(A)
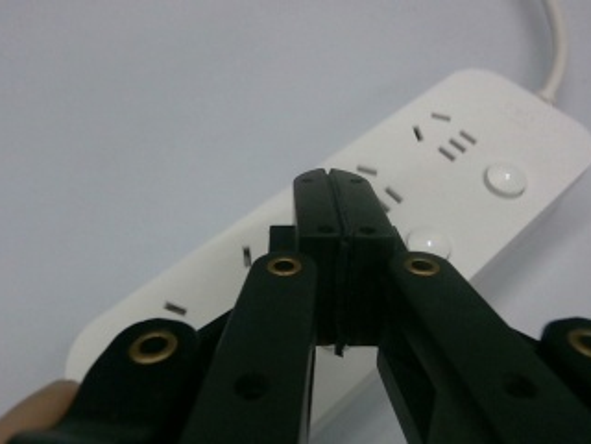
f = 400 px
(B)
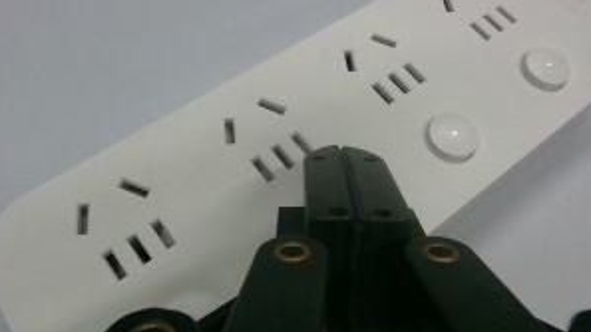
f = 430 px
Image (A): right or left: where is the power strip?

right

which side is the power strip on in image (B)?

left

